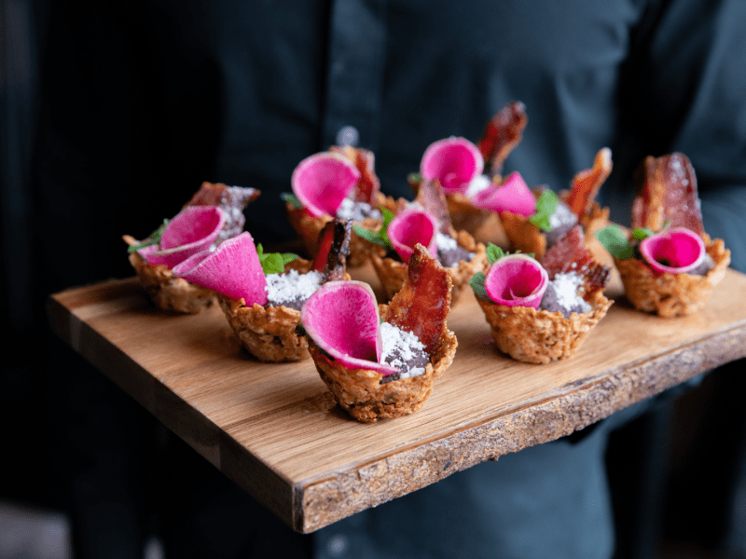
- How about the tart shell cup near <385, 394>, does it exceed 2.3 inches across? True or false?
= False.
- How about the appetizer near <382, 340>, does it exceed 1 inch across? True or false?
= True.
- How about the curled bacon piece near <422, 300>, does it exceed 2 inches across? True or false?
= False.
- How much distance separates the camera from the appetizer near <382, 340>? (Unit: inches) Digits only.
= 14.1
